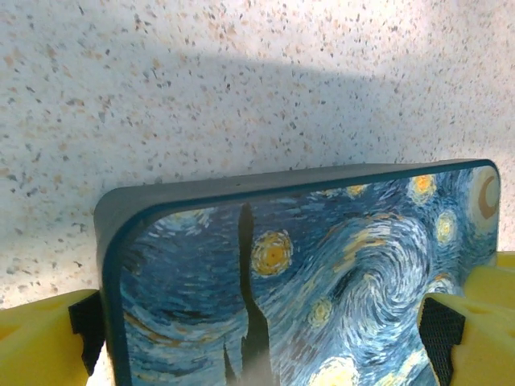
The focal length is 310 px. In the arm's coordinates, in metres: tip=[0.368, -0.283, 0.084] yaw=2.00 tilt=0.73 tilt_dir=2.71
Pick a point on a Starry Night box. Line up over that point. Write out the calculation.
Starry Night box: at (321, 266)
Where the gripper would land: (261, 307)
Offset right in the image ≈ 0.019 m
Offset up in the image ≈ 0.011 m
Image right, in the arm's axes = (cos(yaw), sin(yaw)) = (cos(2.00), sin(2.00)) = (-0.416, 0.909)
Image up, in the arm's axes = (-sin(yaw), cos(yaw)) = (-0.909, -0.416)
Move = offset right * image right + offset up * image up = 0.019 * (-0.416, 0.909) + 0.011 * (-0.909, -0.416) = (-0.018, 0.013) m
Goal = tip + move = (0.368, -0.283) + (-0.018, 0.013) = (0.350, -0.270) m
Distance to move = sqrt((-0.018)^2 + 0.013^2) = 0.022 m
Lined up to begin with (within 0.02 m)? 0.022 >= 0.02, so no
